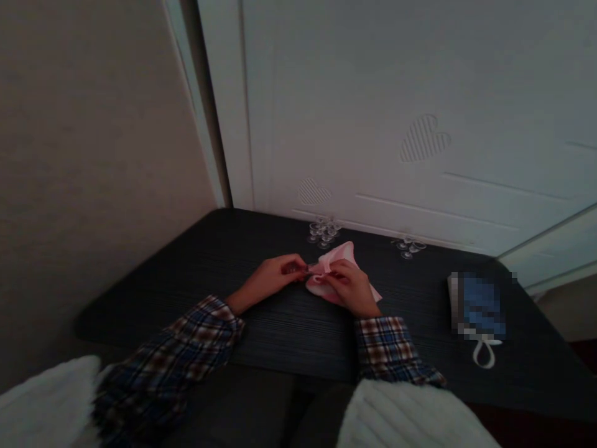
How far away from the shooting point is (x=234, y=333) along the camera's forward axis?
26.4 cm

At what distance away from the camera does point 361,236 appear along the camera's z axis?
1.702 ft

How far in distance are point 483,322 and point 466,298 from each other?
0.189ft

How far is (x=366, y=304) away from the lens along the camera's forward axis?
11.51 inches

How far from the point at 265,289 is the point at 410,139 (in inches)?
15.88

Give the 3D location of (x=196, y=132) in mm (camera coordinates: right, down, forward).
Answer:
(-181, -222, 394)

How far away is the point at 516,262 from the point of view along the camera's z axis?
1.524ft

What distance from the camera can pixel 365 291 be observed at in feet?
0.97

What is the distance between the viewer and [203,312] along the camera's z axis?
0.860 feet

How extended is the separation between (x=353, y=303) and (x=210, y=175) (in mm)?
455

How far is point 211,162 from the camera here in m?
0.46

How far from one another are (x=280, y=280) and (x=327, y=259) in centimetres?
8.7

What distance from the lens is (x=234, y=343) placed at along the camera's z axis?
10.68 inches

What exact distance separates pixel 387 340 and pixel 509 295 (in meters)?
0.36

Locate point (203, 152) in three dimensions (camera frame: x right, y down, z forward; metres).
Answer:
(-0.187, -0.190, 0.432)

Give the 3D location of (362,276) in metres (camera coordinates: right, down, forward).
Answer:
(0.103, 0.113, 0.304)

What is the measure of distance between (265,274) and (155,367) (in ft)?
0.53

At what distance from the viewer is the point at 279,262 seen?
12.93 inches
